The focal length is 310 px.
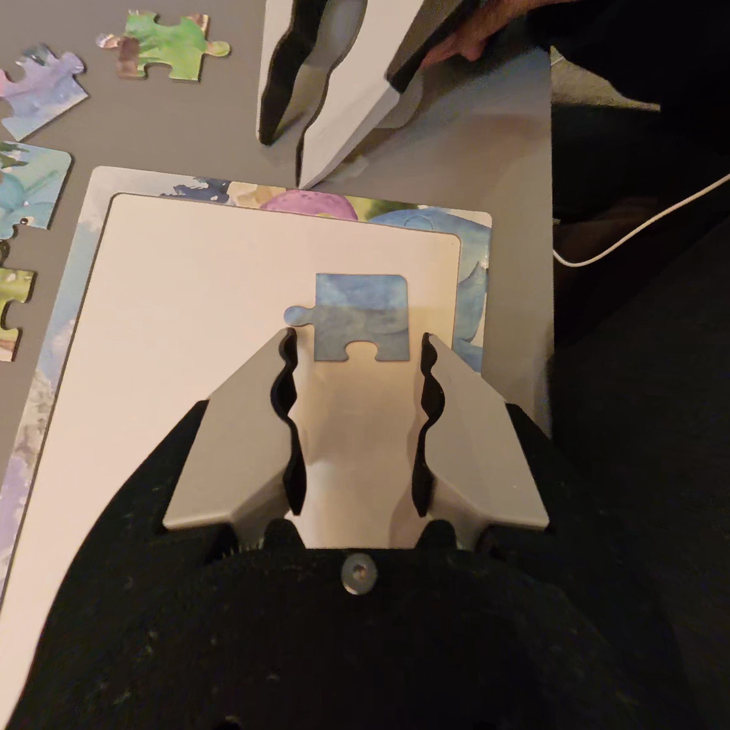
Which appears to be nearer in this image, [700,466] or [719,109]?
[700,466]

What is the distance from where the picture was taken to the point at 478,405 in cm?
9.1

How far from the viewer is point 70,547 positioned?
13.8cm

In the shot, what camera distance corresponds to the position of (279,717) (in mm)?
37

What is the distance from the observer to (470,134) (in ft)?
0.57

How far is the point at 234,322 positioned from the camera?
15.5cm

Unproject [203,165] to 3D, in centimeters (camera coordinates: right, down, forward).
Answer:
(-8.8, -10.9, 16.8)

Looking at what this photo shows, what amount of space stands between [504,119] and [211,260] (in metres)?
0.18

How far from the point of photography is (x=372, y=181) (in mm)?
168

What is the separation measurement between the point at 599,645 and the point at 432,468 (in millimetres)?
37

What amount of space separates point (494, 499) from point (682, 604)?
9.0cm

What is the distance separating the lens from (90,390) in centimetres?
14.9

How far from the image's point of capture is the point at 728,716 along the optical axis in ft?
0.28

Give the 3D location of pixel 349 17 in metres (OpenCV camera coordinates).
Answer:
(-0.007, -0.165, 0.146)

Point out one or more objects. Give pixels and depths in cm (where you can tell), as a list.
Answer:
- puzzle tray (197, 316): 15.5 cm
- white cable (640, 228)

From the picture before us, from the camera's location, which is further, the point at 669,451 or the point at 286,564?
the point at 669,451

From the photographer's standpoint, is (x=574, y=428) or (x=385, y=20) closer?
(x=385, y=20)

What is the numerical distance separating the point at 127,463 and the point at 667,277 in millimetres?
255
